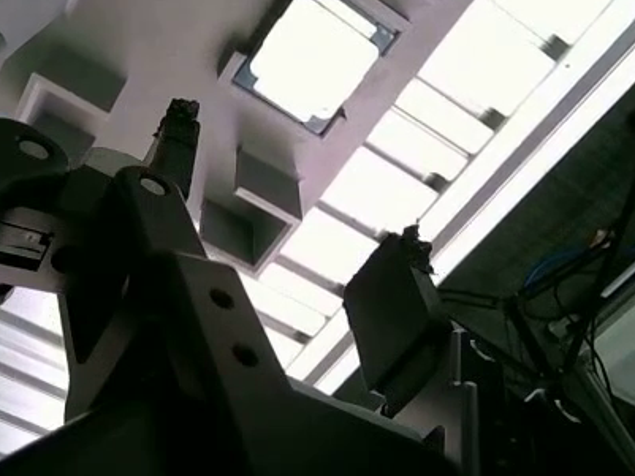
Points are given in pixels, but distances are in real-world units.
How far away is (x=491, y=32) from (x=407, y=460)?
245 mm

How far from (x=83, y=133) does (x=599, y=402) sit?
1.09m

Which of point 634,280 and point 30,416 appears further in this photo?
point 634,280

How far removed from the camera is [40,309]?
13.59 inches

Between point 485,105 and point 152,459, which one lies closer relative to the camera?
point 152,459

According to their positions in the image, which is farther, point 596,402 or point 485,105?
point 596,402

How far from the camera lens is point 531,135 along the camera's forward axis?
1.038 ft

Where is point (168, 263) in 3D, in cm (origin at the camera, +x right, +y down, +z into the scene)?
(-2.2, 0.4, 9.0)

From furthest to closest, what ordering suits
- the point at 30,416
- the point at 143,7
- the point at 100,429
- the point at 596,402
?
1. the point at 596,402
2. the point at 30,416
3. the point at 143,7
4. the point at 100,429

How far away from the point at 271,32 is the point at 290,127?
0.05 meters

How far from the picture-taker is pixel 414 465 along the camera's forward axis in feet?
0.28

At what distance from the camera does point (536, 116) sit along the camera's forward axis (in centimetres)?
31.1

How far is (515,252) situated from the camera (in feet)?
4.57

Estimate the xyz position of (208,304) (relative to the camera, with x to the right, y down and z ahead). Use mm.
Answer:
(-15, 9, 84)

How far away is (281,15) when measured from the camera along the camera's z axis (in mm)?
256

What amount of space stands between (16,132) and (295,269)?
25.4 cm

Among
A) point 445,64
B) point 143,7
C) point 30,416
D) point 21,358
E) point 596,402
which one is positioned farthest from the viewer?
point 596,402

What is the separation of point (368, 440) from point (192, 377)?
25mm

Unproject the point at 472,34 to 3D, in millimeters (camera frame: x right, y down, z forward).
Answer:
(67, -90, 287)

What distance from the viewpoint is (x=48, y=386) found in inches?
14.90

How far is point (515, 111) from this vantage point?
31.0 cm

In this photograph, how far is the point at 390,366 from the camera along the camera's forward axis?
5.21 inches
